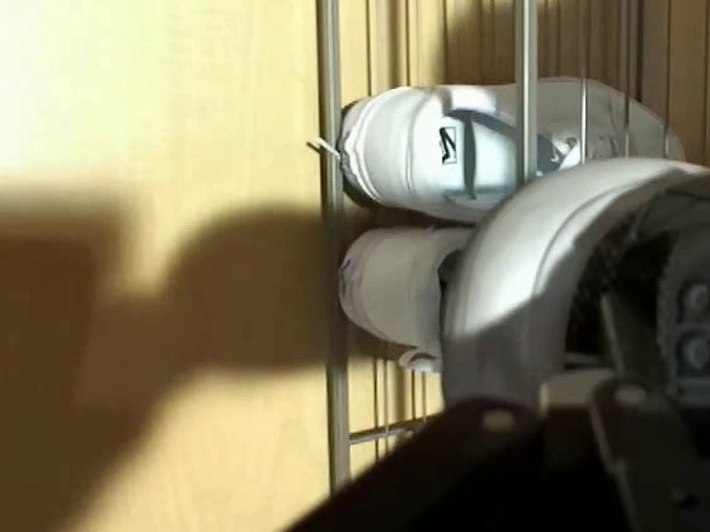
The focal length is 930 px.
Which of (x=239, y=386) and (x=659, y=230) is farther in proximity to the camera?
(x=239, y=386)

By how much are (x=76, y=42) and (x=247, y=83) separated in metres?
0.101

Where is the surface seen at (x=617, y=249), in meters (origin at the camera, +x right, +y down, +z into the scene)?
(0.048, -0.003, 0.165)

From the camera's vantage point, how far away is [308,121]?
63.8 cm

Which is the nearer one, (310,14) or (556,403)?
(556,403)

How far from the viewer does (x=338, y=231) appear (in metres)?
0.651

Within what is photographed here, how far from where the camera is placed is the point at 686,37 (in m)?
0.801

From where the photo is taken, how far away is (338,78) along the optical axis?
2.043ft

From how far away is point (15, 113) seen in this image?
0.556m

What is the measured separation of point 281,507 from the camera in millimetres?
667

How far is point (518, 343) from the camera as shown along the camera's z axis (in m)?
0.178

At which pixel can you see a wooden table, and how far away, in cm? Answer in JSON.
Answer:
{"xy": [125, 47], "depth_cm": 57.8}

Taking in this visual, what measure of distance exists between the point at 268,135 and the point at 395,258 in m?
0.120

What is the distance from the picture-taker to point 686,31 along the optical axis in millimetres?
800

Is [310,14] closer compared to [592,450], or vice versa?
[592,450]

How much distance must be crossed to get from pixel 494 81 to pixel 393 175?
0.177 m

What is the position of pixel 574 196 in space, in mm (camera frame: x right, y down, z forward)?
(46, -15, 191)

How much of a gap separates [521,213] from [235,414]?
479 millimetres
